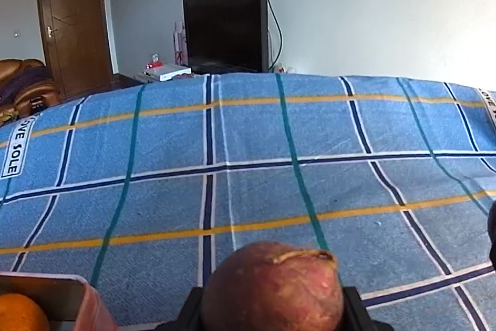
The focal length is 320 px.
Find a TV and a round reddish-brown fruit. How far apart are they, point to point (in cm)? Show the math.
TV: at (225, 30), depth ≈ 151.5 cm
Round reddish-brown fruit: at (272, 311), depth ≈ 8.5 cm
Difference across the image ≈ 104.0 cm
Depth difference = 151.5 − 8.5 = 143.0 cm
Distance = √(difference across the image² + depth difference²) = √(104.0² + 143.0²) = 176.8 cm
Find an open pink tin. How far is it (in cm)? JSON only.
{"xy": [94, 327], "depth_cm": 12.1}
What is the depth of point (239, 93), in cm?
32.4
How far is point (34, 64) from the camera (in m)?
2.467
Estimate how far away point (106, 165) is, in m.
0.279
